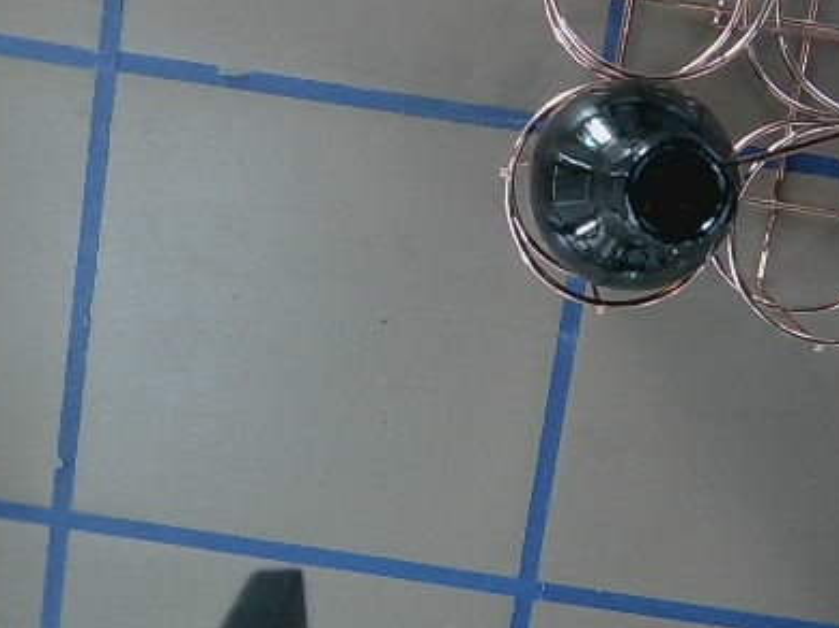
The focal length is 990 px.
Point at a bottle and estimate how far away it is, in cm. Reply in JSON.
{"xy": [633, 173], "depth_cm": 23.8}
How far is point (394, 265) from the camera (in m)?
0.499
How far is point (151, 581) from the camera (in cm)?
52.1
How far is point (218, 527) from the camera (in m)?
0.517
